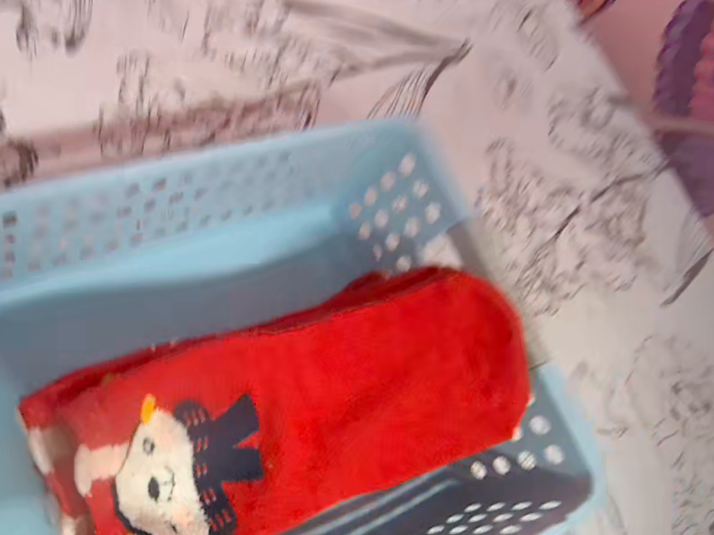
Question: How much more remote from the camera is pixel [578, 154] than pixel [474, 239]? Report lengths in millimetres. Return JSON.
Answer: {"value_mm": 247}

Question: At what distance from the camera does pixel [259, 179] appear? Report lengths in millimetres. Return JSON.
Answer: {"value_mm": 338}

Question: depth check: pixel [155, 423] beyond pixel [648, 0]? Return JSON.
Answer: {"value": false}

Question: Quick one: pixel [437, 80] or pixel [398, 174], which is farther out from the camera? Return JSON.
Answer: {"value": "pixel [437, 80]"}

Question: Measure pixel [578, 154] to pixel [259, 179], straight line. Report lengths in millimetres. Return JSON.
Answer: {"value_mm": 358}

